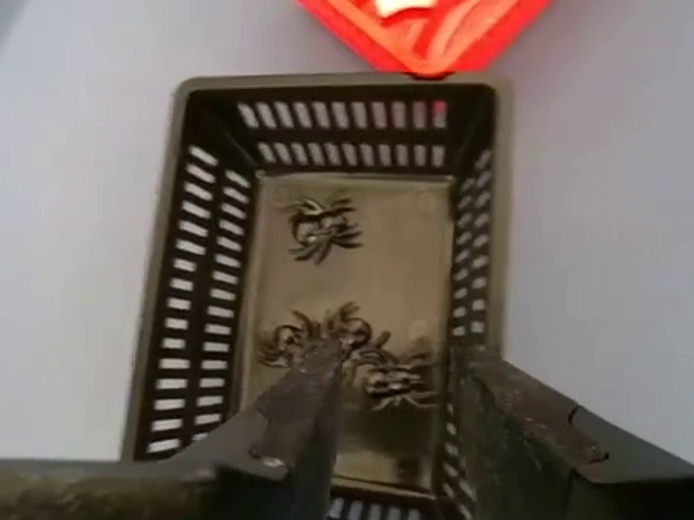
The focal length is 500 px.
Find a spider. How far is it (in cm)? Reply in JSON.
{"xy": [321, 227], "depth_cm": 20.8}
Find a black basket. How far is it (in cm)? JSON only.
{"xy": [389, 126], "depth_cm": 17.8}
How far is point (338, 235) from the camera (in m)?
0.208
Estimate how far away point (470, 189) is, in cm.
17.6
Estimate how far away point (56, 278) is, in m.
0.236
